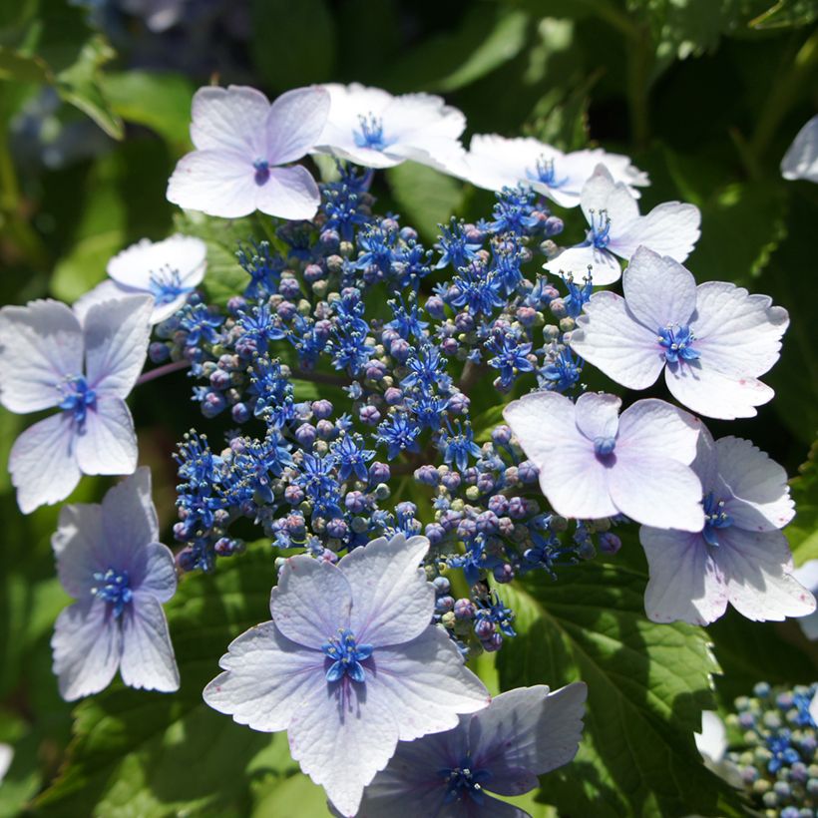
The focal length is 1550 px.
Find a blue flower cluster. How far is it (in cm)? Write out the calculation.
Location: (382, 396)
Opposite edges: (238, 260), (574, 560)
Apparent size = √((574 − 238)² + (560 − 260)²) = 450 px
True size ≈ 7.3 cm
Depth = focal length × true size / apparent size = 1550 × 7.3 / 450 = 25.1 cm
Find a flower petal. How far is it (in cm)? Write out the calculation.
Location: (265, 679)
Opposite edges: (205, 702), (323, 657)
Apparent size = √((323 − 205)² + (702 − 657)²) = 126 px
True size ≈ 1.9 cm
Depth = focal length × true size / apparent size = 1550 × 1.9 / 126 = 23.4 cm
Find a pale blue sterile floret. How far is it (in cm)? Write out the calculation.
Location: (113, 594)
Opposite edges: (107, 685), (119, 484)
Apparent size = √((119 − 107)² + (685 − 484)²) = 201 px
True size ≈ 3.5 cm
Depth = focal length × true size / apparent size = 1550 × 3.5 / 201 = 27.0 cm
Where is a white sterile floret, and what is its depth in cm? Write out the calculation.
Location: (683, 337)
Opposite edges: (584, 307), (773, 363)
Apparent size = √((773 − 584)² + (363 − 307)²) = 197 px
True size ≈ 3.1 cm
Depth = focal length × true size / apparent size = 1550 × 3.1 / 197 = 24.4 cm
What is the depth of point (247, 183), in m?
0.271
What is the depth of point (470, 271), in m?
0.257
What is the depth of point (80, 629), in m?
0.272
